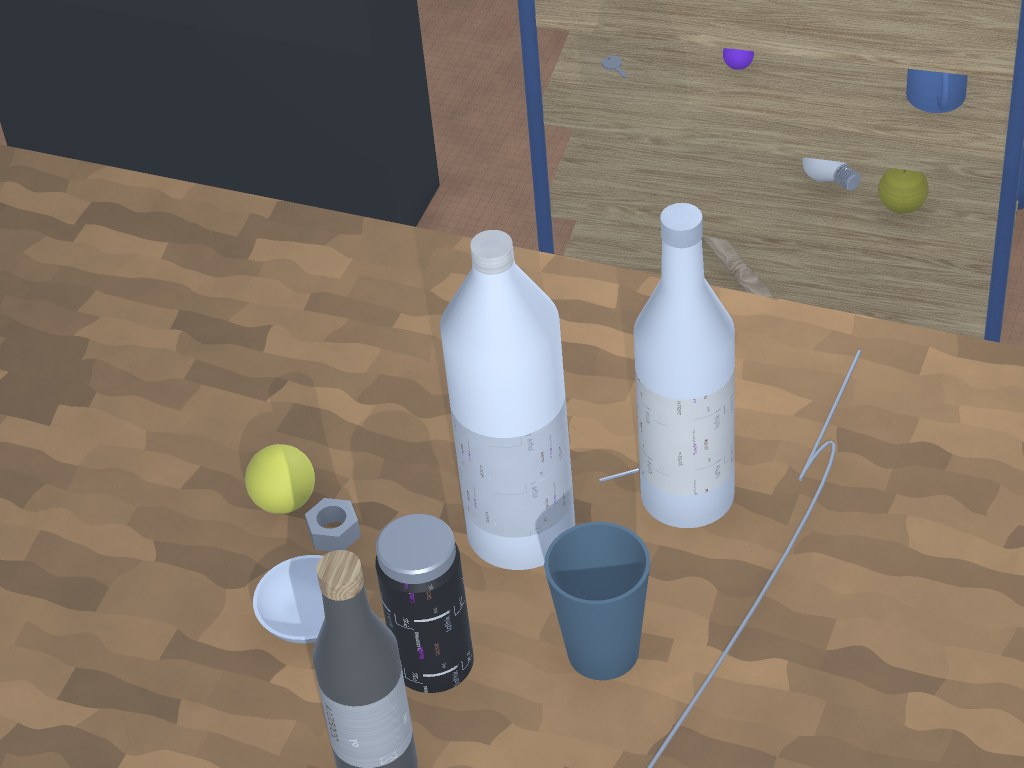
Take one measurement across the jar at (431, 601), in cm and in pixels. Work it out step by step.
True size ≈ 6.1 cm
Opposite edges: (383, 610), (465, 596)
Size in the image = √((465 − 383)² + (610 − 596)²) = 83 px
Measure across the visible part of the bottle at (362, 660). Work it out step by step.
True size ≈ 5.8 cm
Opposite edges: (315, 669), (398, 654)
Size in the image = √((398 − 315)² + (669 − 654)²) = 84 px
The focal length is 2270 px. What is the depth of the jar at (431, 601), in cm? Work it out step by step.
Depth = focal length × true size ÷ size in the image = 2270 × 6.1 ÷ 83 = 166.8 cm
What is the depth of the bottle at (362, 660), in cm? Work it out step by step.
Depth = focal length × true size ÷ size in the image = 2270 × 5.8 ÷ 84 = 156.7 cm
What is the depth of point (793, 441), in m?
1.878
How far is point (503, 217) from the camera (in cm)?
324.3
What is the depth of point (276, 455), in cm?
183.1
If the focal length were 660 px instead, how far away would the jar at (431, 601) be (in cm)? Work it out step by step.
Depth = focal length × true size ÷ size in the image = 660 × 6.1 ÷ 83 = 48.5 cm
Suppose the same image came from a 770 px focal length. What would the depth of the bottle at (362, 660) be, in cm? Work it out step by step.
Depth = focal length × true size ÷ size in the image = 770 × 5.8 ÷ 84 = 53.2 cm
